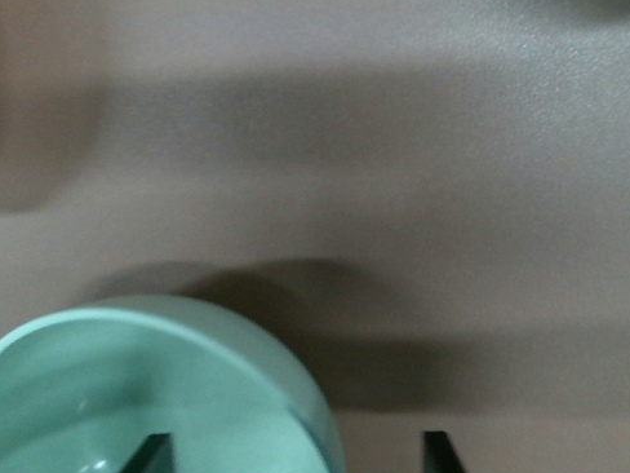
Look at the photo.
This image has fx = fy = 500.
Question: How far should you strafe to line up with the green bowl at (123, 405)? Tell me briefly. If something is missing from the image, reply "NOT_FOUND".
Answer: 8 centimetres to the left, roughly.

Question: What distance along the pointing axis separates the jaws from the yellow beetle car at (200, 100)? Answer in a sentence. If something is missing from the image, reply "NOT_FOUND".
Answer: NOT_FOUND

